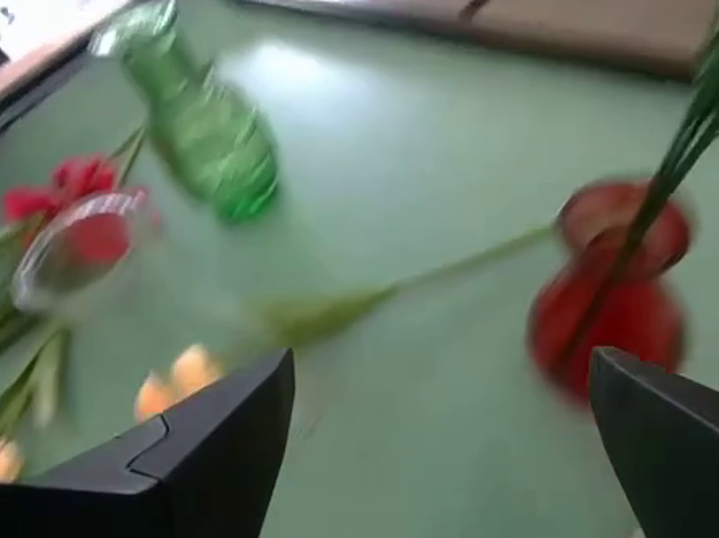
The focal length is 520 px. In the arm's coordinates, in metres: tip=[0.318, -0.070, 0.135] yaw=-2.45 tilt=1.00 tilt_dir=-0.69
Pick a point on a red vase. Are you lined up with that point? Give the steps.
Red vase: pixel (611, 298)
Where the gripper would land if lowered straight down: (524, 513)
Gap right in the image ≈ 0.046 m
Gap up in the image ≈ 0.058 m
Image right, in the arm's axes = (cos(yaw), sin(yaw)) = (cos(-2.45), sin(-2.45)) = (-0.770, -0.638)
Image up, in the arm's axes = (-sin(yaw), cos(yaw)) = (0.638, -0.770)
Move = gap right × image right + gap up × image up = 0.046 × (-0.770, -0.638) + 0.058 × (0.638, -0.770) = (0.002, -0.074) m
Goal = tip + move = (0.318, -0.070) + (0.002, -0.074) = (0.320, -0.144) m
Length of the move = √(0.002² + (-0.074)²) = 0.074 m
Lined up (within 0.02 m)? 0.074 ≥ 0.02, so no
